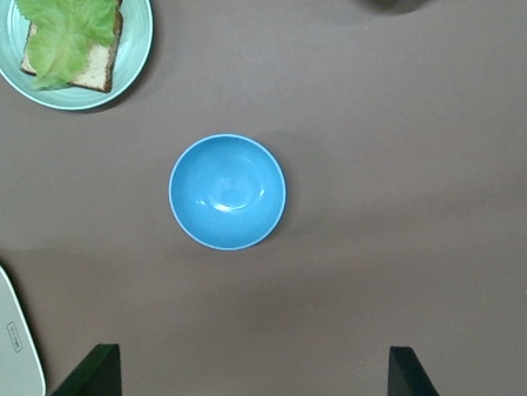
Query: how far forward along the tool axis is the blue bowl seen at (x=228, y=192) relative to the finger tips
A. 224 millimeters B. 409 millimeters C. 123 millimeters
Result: B
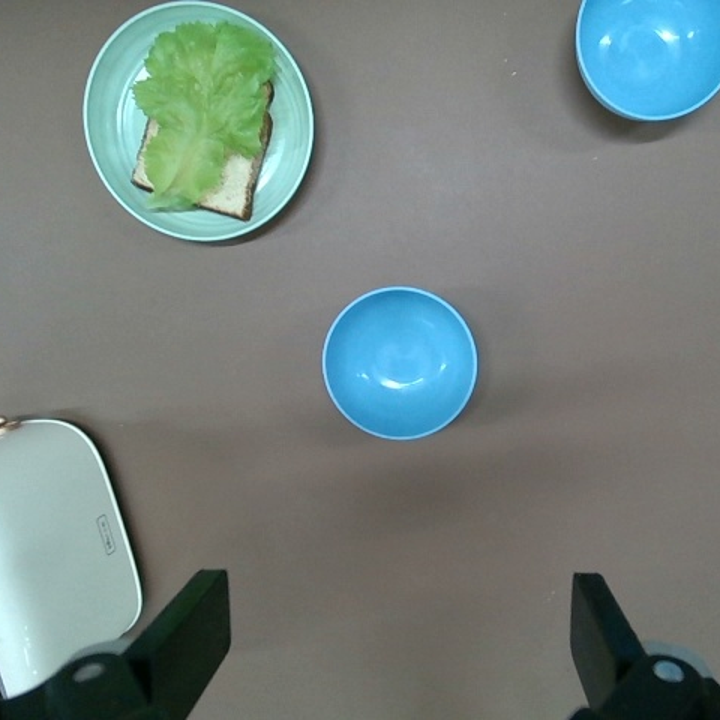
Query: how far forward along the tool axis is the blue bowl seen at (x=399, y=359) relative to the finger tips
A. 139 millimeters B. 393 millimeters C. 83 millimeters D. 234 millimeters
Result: B
